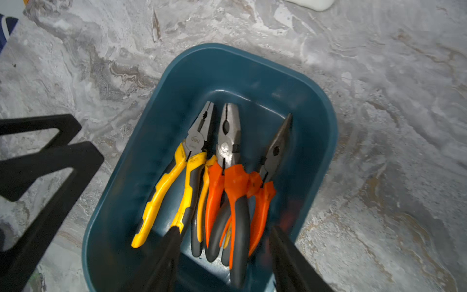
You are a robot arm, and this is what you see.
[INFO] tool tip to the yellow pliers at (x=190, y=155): 9.8 cm
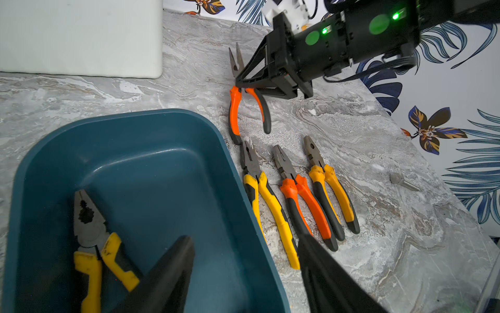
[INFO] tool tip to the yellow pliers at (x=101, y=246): 15.1 cm
